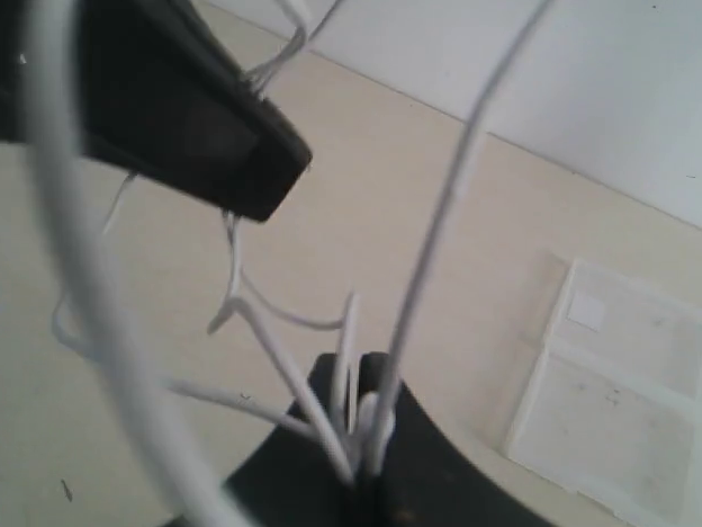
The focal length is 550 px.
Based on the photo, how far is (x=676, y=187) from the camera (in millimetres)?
505

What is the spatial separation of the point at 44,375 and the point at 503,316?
0.322 meters

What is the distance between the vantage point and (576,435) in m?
0.369

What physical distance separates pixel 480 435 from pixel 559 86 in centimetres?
33.3

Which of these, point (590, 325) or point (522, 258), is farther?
point (522, 258)

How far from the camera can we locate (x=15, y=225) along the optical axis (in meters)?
0.444

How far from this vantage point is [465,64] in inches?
21.98

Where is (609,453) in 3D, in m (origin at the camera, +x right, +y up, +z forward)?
(0.165, -0.121, 0.363)

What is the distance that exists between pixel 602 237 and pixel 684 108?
0.124m

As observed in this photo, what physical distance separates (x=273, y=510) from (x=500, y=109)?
555 mm

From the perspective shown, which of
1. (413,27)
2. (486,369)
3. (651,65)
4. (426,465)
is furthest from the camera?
(413,27)

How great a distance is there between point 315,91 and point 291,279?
0.893 ft

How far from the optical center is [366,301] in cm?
42.6

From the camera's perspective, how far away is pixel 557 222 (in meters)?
0.504

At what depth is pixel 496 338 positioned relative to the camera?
41.4 centimetres

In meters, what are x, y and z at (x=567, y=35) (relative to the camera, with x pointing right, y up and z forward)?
(0.190, 0.200, 0.482)

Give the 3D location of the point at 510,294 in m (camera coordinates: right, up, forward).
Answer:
(0.126, -0.024, 0.442)

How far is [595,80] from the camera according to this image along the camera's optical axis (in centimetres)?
49.1

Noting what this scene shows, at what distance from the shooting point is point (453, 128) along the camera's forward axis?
588 mm

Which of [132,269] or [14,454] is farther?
[132,269]

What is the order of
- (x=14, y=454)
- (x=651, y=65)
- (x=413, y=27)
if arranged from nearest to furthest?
(x=14, y=454), (x=651, y=65), (x=413, y=27)

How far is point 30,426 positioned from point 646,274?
1.537 feet

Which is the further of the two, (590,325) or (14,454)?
(590,325)
